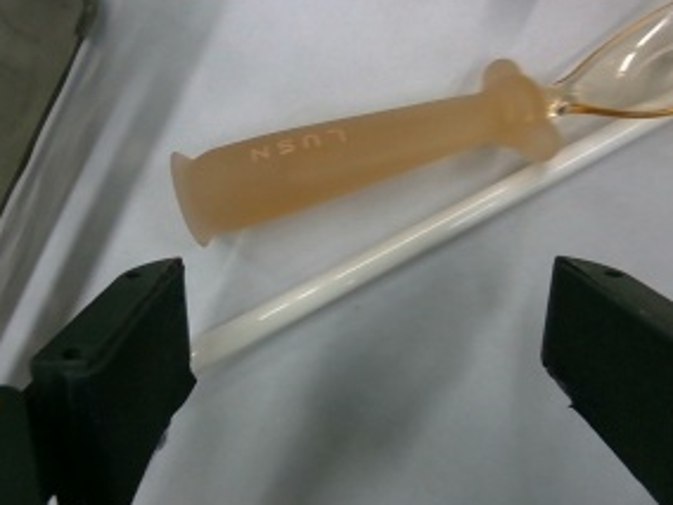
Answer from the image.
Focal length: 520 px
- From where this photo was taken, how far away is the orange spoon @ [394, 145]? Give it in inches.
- 4.4 in
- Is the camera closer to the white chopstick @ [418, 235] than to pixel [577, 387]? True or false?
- false
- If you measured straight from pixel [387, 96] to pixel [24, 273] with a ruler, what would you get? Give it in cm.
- 9.5 cm
